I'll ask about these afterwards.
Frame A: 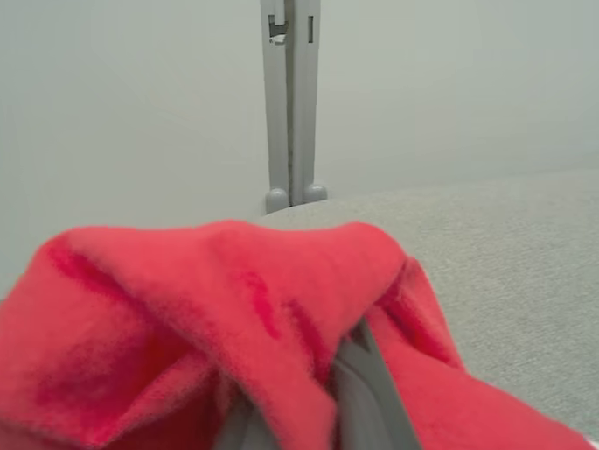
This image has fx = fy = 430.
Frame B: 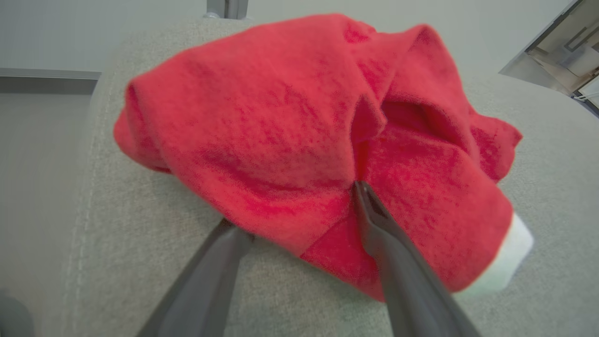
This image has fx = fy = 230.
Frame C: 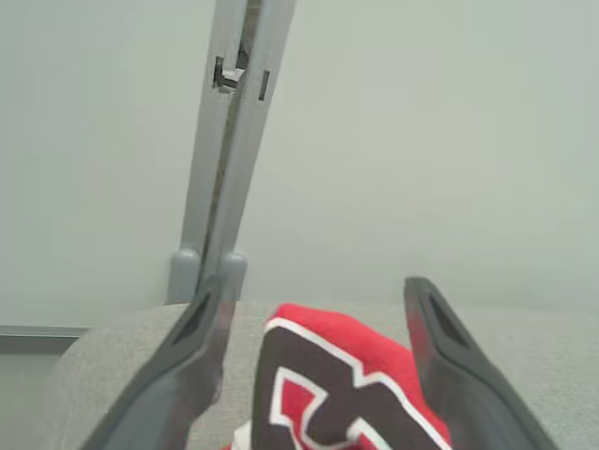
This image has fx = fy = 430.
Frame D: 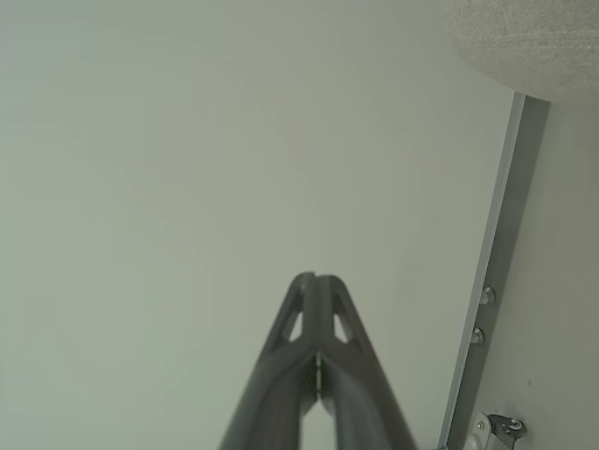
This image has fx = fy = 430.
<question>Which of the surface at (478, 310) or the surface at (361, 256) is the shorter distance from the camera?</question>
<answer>surface at (361, 256)</answer>
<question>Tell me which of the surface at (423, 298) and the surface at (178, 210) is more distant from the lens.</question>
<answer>surface at (423, 298)</answer>
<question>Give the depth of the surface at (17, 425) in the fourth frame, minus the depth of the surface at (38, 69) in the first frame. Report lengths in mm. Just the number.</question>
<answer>209</answer>
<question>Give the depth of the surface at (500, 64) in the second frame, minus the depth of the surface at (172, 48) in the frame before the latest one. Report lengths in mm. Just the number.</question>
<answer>203</answer>
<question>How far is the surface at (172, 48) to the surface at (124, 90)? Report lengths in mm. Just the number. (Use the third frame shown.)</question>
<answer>76</answer>
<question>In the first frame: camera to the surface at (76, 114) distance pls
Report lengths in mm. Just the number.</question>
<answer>651</answer>
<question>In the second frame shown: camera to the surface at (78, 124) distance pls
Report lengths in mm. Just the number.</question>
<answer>518</answer>
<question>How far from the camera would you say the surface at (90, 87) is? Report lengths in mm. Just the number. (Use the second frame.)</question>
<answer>585</answer>
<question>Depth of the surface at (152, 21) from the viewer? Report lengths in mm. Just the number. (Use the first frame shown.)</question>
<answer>619</answer>
